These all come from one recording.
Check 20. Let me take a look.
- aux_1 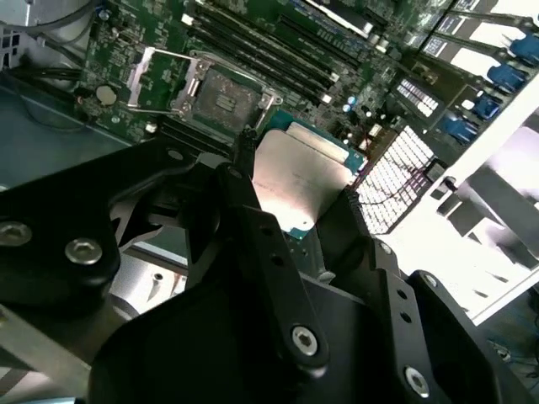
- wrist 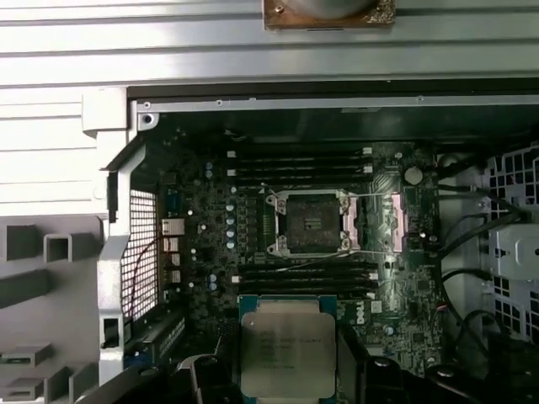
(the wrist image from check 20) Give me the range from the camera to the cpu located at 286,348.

The cpu located at 286,348 lies at roughly 14.9 centimetres from the camera.

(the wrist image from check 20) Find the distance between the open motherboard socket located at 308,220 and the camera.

The range from the camera to the open motherboard socket located at 308,220 is 37.2 centimetres.

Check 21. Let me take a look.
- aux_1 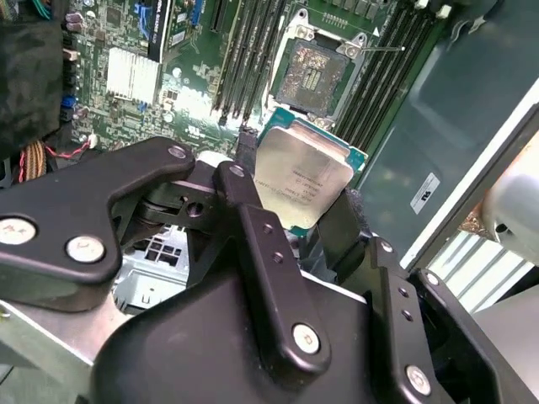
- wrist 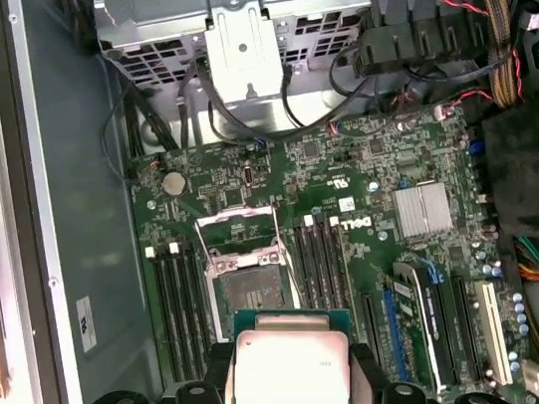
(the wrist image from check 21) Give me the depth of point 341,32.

The image puts point 341,32 at a depth of 31.3 centimetres.

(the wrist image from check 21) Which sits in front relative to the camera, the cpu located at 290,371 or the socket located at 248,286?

Of the two, the cpu located at 290,371 and the socket located at 248,286, the one nearest the camera is the cpu.

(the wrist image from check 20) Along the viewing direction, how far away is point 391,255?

Along the camera's viewing axis, point 391,255 is 37.2 centimetres out.

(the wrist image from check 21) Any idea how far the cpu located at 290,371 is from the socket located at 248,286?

The distance separating the cpu located at 290,371 and the socket located at 248,286 is roughly 19.8 centimetres.

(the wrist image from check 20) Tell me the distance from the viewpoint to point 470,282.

The distance between the lens and point 470,282 is 38.5 centimetres.

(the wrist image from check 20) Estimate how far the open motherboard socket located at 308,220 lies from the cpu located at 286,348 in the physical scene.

The estimated distance from the open motherboard socket located at 308,220 to the cpu located at 286,348 is 23.0 centimetres.

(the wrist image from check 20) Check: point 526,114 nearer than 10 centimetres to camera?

no

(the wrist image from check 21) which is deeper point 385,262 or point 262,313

Comparing how far point 385,262 and point 262,313 are from the camera, the farther is point 385,262.

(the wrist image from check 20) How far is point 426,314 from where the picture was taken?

Measured from the camera, point 426,314 is 37.0 centimetres away.

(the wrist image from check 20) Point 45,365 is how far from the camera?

Relative to the camera, point 45,365 sits at a depth of 38.1 centimetres.

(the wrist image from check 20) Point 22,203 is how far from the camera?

The camera is separated from point 22,203 by 39.7 centimetres.

